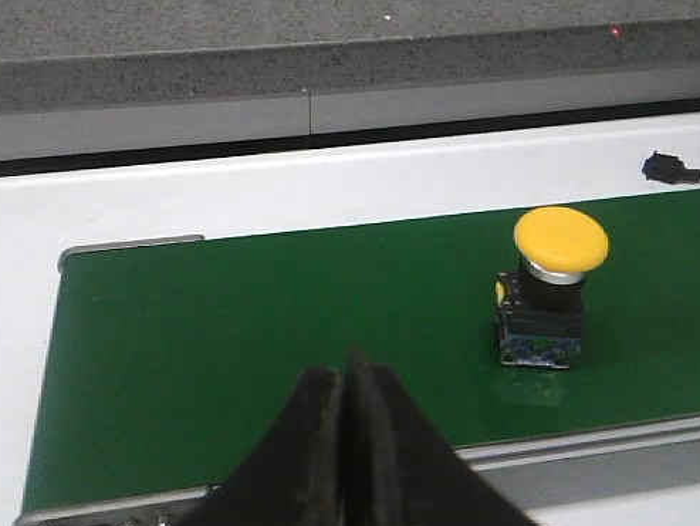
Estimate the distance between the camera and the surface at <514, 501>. 35.8 centimeters
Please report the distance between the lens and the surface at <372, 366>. 11.8 centimeters
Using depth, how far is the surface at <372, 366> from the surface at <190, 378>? 22.9 centimeters
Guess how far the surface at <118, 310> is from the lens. 35.8 centimeters
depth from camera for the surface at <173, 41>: 49.7 centimeters
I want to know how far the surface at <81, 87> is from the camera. 49.4 centimeters
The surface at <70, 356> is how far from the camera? 33.8 centimeters
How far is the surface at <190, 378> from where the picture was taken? 33.0 centimeters
